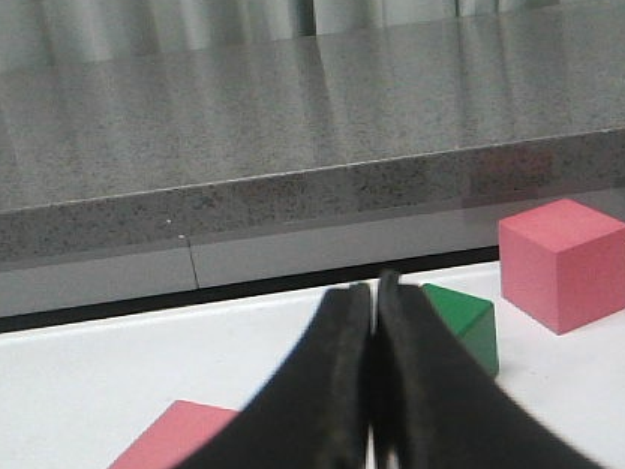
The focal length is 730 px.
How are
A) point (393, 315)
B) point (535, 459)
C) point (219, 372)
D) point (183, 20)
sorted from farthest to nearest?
1. point (183, 20)
2. point (219, 372)
3. point (393, 315)
4. point (535, 459)

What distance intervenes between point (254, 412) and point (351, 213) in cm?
47.0

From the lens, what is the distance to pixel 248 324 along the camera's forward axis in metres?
0.54

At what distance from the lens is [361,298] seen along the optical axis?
0.12 meters

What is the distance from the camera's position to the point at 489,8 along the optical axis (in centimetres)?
109.9

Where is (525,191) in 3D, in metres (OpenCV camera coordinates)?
(0.160, -0.032, 0.542)

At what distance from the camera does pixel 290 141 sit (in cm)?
60.4

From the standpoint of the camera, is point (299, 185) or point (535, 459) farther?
point (299, 185)

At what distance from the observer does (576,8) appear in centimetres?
102.8

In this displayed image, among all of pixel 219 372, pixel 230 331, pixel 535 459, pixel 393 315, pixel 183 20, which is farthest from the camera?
pixel 183 20

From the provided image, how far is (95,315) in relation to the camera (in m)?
0.60

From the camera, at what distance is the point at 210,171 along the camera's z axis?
55.9cm

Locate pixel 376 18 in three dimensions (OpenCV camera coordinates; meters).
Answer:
(0.100, -0.338, 1.124)

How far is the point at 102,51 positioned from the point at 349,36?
37.6cm

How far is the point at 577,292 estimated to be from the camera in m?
0.46

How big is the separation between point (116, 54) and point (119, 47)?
12 mm

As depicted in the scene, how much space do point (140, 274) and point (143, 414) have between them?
0.14 meters

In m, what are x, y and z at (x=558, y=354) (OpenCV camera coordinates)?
(0.152, 0.074, 0.454)

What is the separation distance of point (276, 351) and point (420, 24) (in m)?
0.72

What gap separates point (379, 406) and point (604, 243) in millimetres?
391

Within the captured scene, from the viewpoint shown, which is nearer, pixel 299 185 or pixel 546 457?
pixel 546 457

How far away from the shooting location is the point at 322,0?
3.586 feet

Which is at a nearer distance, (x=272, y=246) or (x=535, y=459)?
(x=535, y=459)
